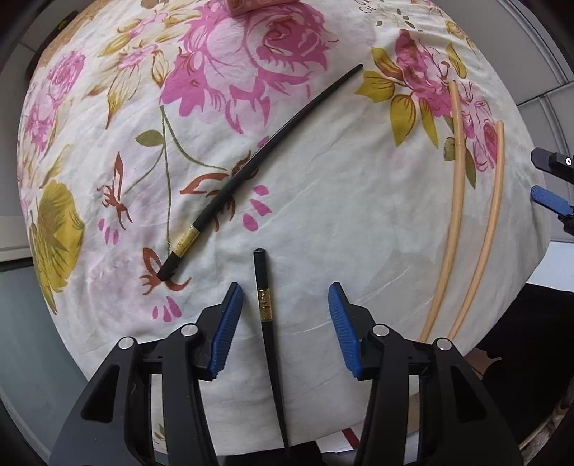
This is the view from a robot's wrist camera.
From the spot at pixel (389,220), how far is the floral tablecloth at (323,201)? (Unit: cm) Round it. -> 4
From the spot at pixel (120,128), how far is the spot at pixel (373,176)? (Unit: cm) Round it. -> 18
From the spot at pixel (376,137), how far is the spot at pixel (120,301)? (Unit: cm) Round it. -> 21
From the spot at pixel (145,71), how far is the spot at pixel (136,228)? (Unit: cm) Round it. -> 13
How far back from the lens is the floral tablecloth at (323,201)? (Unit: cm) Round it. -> 12
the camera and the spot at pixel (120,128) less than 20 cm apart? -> Yes
